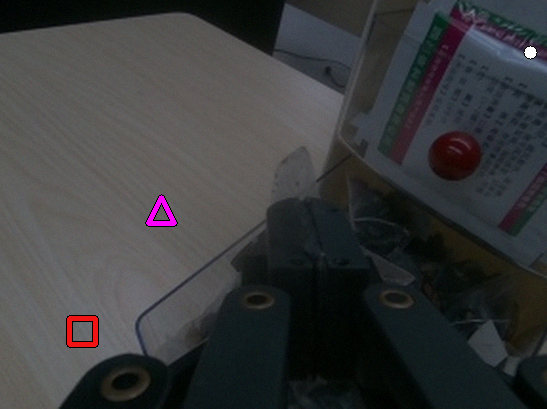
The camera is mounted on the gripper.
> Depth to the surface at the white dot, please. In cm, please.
about 13.9 centimetres
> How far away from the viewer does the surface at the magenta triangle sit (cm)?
about 29.4 centimetres
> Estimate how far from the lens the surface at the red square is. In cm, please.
about 21.6 centimetres
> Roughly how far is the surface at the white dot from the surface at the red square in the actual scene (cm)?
about 23.4 centimetres
